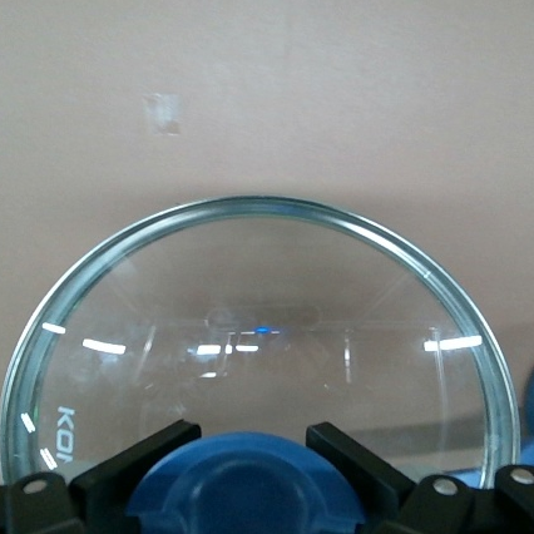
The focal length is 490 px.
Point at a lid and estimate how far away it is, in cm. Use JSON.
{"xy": [242, 314], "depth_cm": 28.8}
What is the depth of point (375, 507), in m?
0.094
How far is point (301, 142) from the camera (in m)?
0.366
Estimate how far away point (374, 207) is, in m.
0.377
